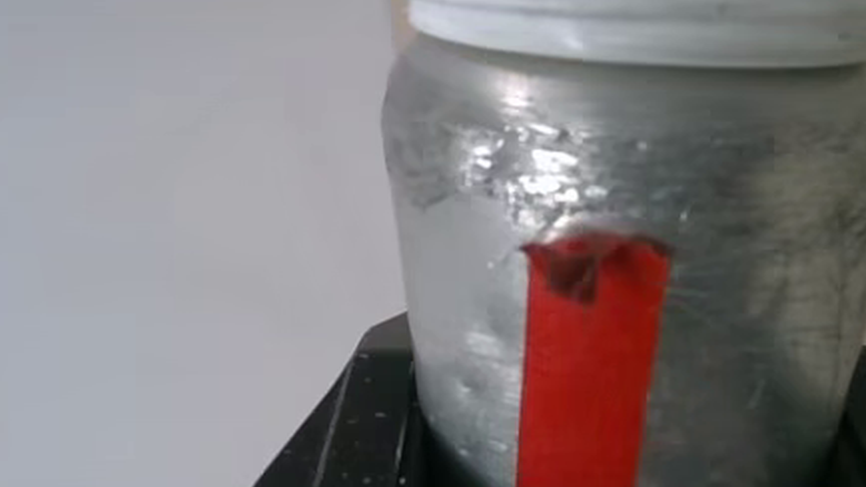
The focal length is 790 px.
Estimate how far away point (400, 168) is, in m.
0.06
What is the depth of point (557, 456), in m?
0.06
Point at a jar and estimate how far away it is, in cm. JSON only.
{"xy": [649, 302], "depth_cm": 5.7}
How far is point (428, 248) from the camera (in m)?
0.06
